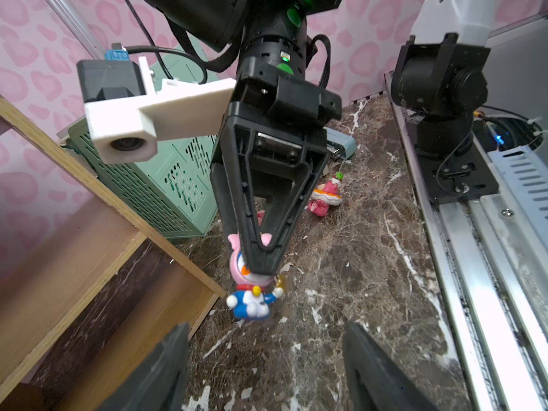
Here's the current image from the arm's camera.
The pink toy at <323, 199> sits 35.3cm from the camera.
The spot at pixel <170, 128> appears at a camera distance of 14.4cm.
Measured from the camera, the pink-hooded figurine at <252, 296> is 12.7cm away.
